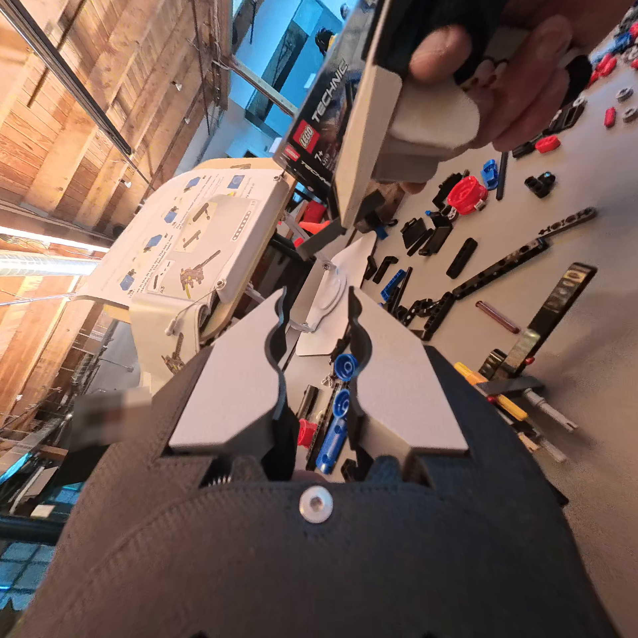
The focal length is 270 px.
measured depth of pixel column 584, row 237: 17.1 cm
pixel column 276, row 203 depth: 40.1 cm
measured depth of pixel column 70, row 188: 408.1 cm
pixel column 552, row 40 → pixel column 276, row 203 length: 33.0 cm
distance from pixel column 205, row 485 to pixel column 355, row 76: 47.6 cm
depth difference (pixel column 355, row 76 farther than pixel column 205, row 485): 30.3 cm
camera-to-pixel column 552, row 40 distance: 12.3 cm
